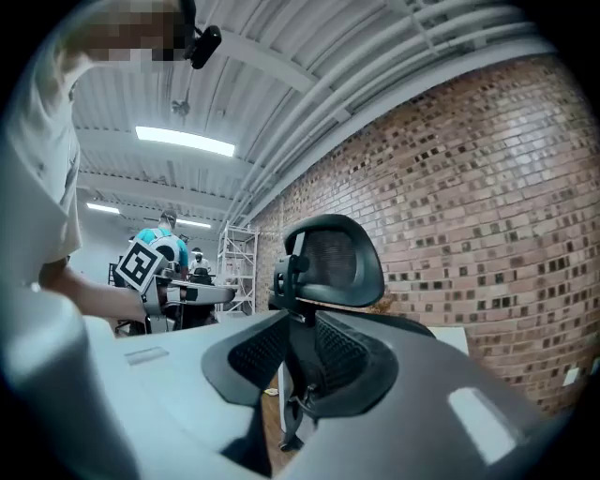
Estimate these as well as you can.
**Which one is more distant from the lens: the headrest at (333,257) or pixel (230,161)?**
pixel (230,161)

**What's the 3D distance pixel (410,247) to the headrest at (333,257)?**
71.8 centimetres

**Which has the lower depth value, pixel (283,146) or pixel (252,240)?**
pixel (283,146)

